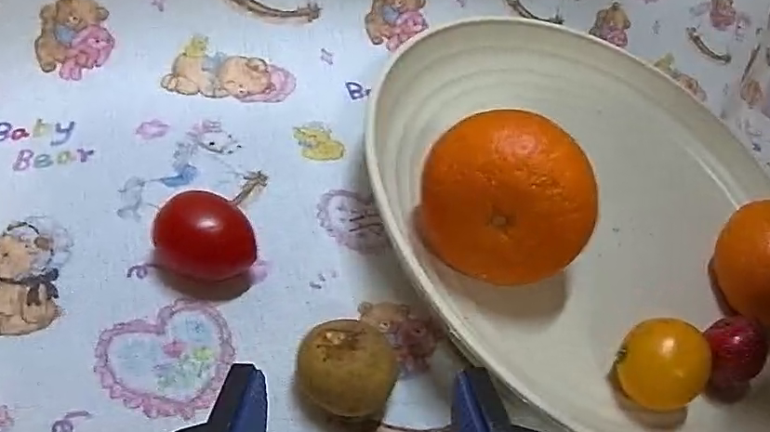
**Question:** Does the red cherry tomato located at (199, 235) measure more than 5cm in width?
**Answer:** No

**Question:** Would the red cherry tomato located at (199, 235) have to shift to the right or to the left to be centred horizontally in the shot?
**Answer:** right

